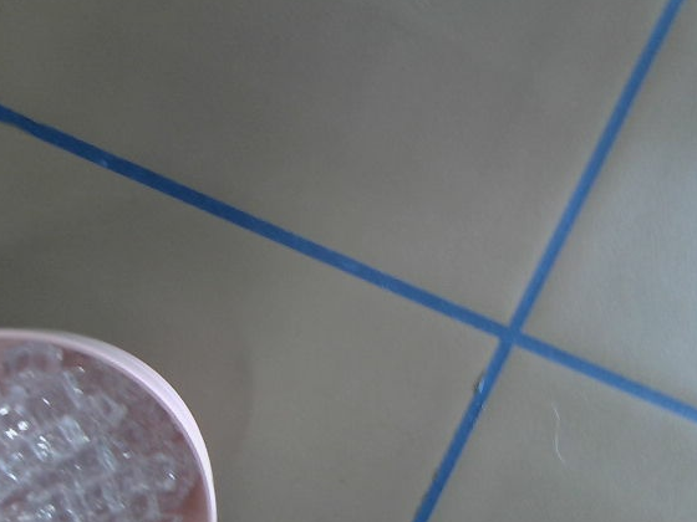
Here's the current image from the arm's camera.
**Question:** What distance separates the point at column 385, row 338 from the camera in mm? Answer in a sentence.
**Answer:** It's 386 mm away.

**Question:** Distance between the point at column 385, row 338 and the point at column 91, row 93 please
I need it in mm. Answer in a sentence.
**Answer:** They're about 241 mm apart.

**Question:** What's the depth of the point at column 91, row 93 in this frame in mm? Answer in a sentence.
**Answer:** The camera is 359 mm from the point at column 91, row 93.

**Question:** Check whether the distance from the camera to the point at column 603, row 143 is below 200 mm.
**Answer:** Nope

